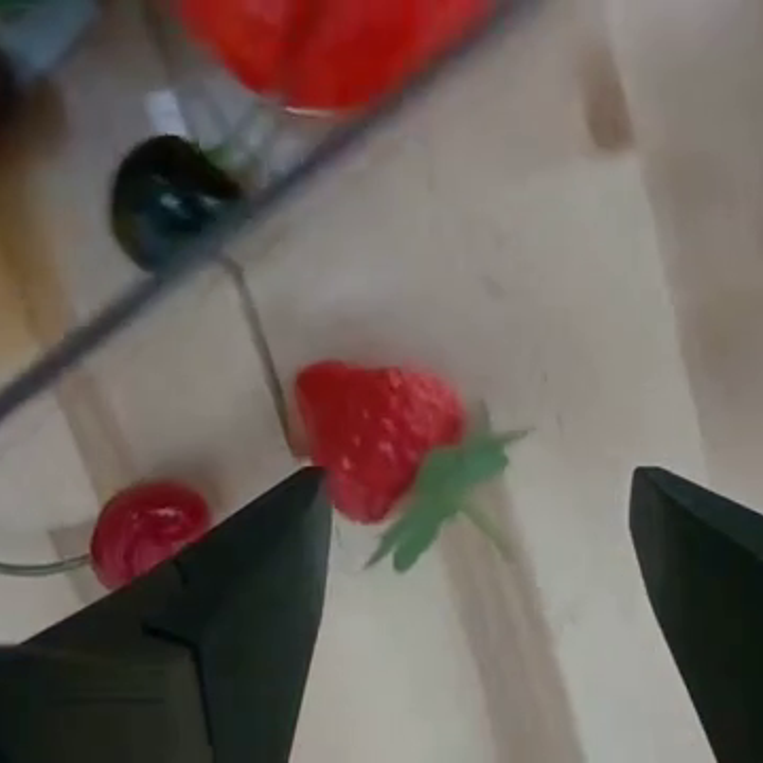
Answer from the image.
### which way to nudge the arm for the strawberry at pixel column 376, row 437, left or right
Looks like left.

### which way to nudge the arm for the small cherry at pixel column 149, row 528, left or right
Looks like left.

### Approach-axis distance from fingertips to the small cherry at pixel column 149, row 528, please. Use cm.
I'd say 2 centimeters.

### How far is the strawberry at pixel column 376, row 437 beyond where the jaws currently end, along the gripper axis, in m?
Around 0.02 meters to go.

